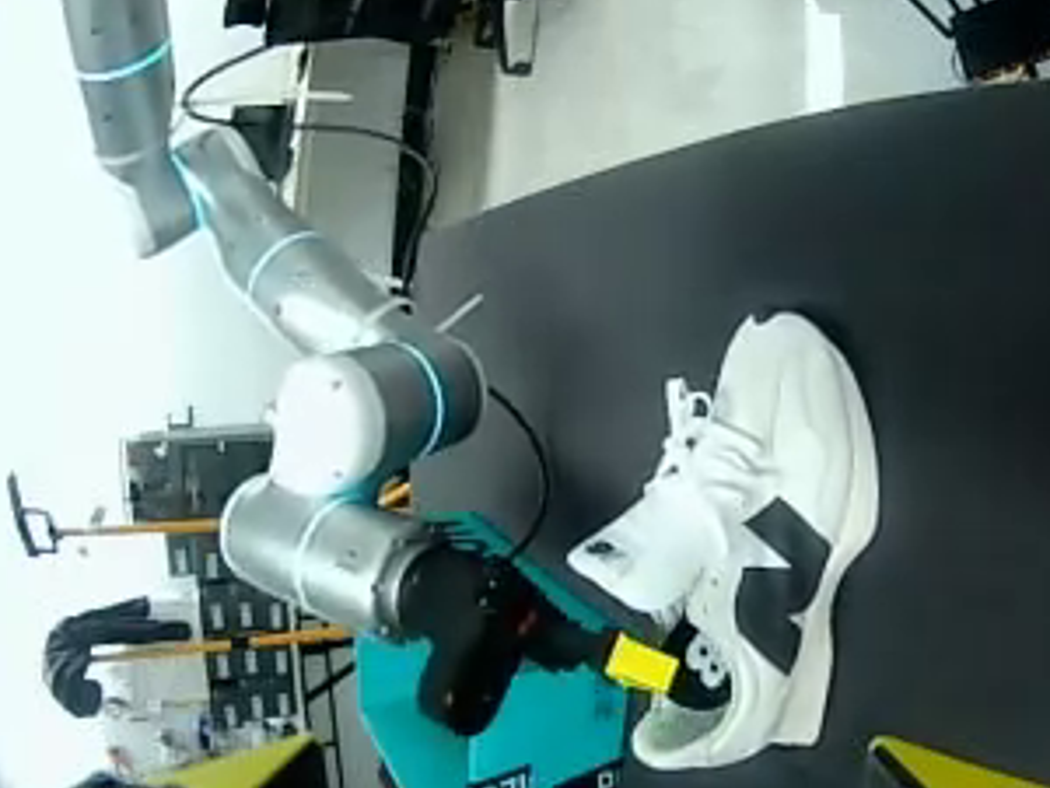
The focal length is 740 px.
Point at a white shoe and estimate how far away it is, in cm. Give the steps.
Position in the image: (750, 527)
Edge pixels: (662, 768), (784, 315)
Size in the image = √((784 - 662)² + (768 - 315)²) = 469 px
Physical size ≈ 28.5 cm
Distance from the camera = focal length · physical size / size in the image = 740 · 28.5 / 469 = 45.0 cm
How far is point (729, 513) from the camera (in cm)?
41.2
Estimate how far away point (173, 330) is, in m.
2.813
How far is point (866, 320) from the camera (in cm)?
41.7
